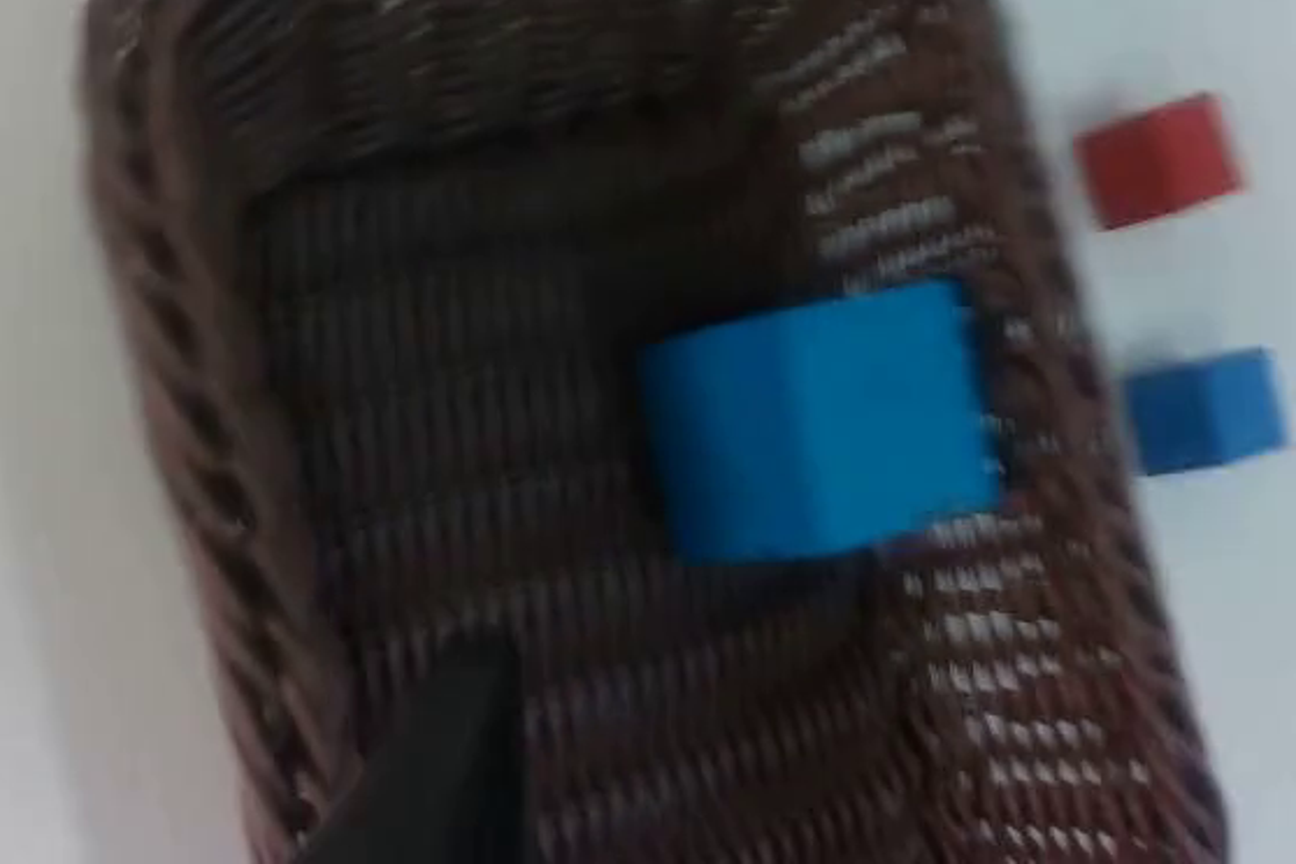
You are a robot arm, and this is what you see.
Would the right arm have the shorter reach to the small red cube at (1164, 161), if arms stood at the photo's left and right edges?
yes
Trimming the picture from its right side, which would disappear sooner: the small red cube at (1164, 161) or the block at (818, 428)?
the small red cube
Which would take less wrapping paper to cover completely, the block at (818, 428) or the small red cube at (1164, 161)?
the small red cube
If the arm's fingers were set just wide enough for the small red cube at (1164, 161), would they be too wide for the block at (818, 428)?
no
